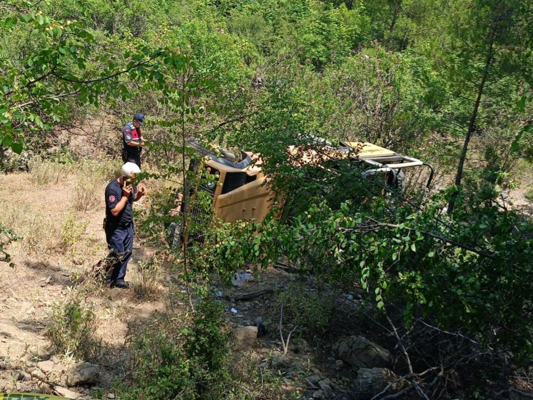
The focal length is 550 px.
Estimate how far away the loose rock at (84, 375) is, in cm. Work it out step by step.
Edges: (65, 374), (99, 374)
Actual size ≈ 29.3 cm
Apparent size = 99 − 65 = 34 px
Depth = focal length × actual size ÷ apparent size = 550 × 29.3 ÷ 34 = 474.0 cm
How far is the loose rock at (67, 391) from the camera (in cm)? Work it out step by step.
Edges: (53, 388), (81, 397)
Actual size ≈ 25.3 cm
Apparent size = √((81 − 53)² + (397 − 388)²) = 29 px
Depth = focal length × actual size ÷ apparent size = 550 × 25.3 ÷ 29 = 479.8 cm
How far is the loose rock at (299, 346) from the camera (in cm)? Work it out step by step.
Edges: (288, 347), (310, 347)
Actual size ≈ 23.0 cm
Apparent size = 310 − 288 = 22 px
Depth = focal length × actual size ÷ apparent size = 550 × 23.0 ÷ 22 = 575.0 cm
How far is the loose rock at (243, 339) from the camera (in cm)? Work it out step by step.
Edges: (232, 334), (257, 334)
Actual size ≈ 26.1 cm
Apparent size = 257 − 232 = 25 px
Depth = focal length × actual size ÷ apparent size = 550 × 26.1 ÷ 25 = 574.2 cm
